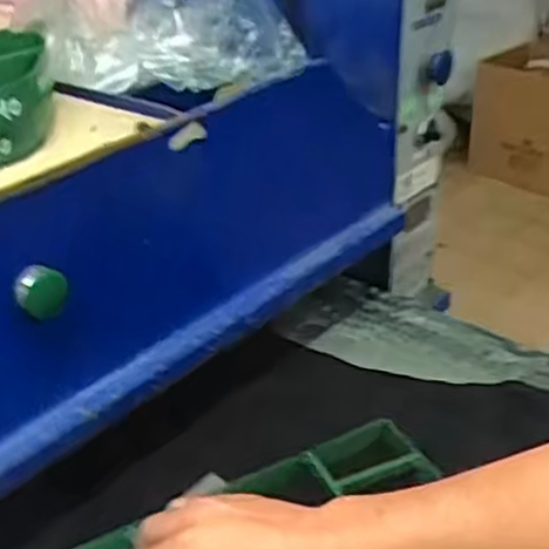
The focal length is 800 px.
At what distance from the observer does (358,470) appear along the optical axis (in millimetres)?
695

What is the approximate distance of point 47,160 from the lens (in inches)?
26.01

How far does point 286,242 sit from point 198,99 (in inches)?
10.53

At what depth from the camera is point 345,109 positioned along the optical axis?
84.3 centimetres

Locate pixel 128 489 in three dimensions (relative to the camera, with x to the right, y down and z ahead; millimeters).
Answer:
(-146, 215, 778)

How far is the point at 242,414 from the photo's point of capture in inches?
29.78

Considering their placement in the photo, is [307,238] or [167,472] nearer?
[167,472]

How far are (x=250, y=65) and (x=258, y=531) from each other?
1.790ft

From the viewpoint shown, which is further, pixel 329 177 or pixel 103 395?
pixel 329 177

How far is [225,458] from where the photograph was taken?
0.78 meters

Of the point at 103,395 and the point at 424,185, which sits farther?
the point at 424,185

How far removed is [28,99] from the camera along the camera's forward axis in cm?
64.7

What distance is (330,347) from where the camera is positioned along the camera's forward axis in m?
0.91

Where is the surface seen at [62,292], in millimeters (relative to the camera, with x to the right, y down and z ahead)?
(-163, 14, 606)

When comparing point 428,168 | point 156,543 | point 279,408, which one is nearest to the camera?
point 156,543

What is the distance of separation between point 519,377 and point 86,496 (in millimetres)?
466

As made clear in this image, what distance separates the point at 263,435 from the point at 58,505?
8.53 inches

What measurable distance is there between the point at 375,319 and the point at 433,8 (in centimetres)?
34.9

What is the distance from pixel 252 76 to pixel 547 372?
448 millimetres

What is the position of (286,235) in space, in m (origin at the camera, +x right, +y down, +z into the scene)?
(0.015, -0.049, 1.025)

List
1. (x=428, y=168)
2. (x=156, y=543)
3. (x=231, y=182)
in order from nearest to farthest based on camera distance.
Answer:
1. (x=156, y=543)
2. (x=231, y=182)
3. (x=428, y=168)

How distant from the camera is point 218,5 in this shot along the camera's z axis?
87.1 centimetres

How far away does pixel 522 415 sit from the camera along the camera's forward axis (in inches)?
31.82
